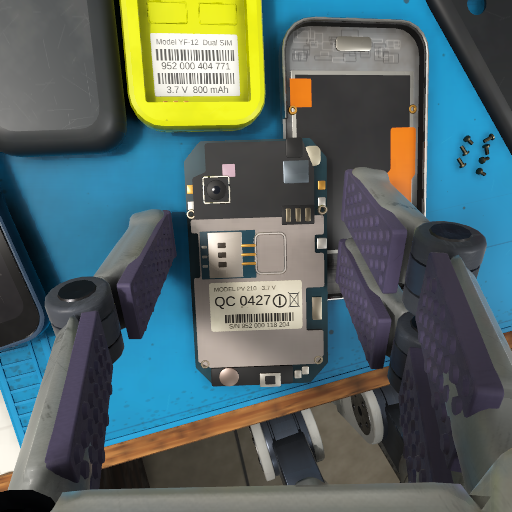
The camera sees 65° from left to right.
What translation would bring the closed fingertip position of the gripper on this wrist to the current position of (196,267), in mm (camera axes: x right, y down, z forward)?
(-23, 5, 21)

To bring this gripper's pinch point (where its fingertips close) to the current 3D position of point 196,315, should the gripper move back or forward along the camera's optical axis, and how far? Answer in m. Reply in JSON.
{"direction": "forward", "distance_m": 0.022}

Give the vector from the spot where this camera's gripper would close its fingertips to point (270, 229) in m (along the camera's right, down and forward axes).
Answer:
(0.005, -0.009, 0.018)

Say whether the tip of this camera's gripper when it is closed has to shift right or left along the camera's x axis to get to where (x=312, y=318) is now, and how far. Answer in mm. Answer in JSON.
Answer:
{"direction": "right", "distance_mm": 21}

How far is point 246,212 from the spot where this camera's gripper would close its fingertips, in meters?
0.023

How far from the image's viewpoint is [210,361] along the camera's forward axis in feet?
0.510

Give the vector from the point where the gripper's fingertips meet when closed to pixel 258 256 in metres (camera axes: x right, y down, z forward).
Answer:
(0.001, 0.001, 0.019)

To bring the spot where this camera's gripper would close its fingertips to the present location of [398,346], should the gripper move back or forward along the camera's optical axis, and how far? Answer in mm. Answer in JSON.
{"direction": "back", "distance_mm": 28}

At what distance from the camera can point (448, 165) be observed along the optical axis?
166 millimetres

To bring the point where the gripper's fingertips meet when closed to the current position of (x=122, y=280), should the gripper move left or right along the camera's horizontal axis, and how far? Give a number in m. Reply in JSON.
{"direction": "left", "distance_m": 0.034}

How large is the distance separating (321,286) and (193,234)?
0.052 m

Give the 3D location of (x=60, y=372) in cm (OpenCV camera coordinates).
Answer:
(-3.6, 2.1, 7.4)

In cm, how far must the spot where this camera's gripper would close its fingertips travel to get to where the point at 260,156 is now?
3.7

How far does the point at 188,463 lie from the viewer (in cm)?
98.2

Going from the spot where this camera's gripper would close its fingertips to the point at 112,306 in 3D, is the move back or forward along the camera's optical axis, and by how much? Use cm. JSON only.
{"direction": "back", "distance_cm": 3.2}

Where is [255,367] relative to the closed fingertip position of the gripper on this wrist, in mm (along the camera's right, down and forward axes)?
(-1, 44, 26)

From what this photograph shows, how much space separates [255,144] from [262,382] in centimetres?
9.0

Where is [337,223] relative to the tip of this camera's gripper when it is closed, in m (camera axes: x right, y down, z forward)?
(0.032, -0.012, 0.028)

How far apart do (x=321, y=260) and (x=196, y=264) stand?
47 millimetres

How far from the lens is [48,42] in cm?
12.2
